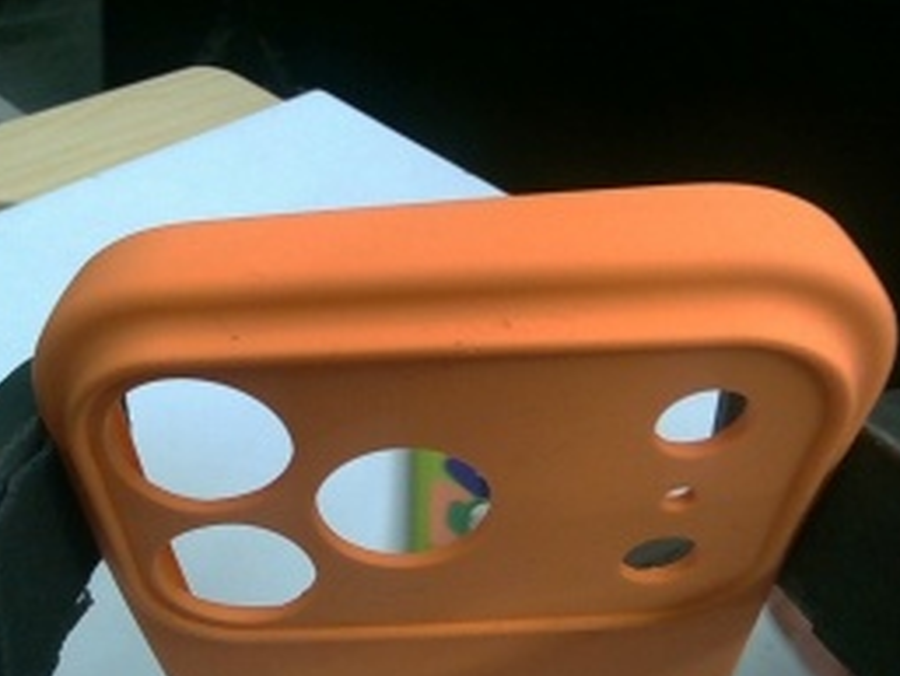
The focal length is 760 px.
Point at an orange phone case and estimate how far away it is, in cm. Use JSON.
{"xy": [495, 327], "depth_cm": 6.1}
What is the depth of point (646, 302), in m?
0.060
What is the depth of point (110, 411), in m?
0.070
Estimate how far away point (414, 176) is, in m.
0.475
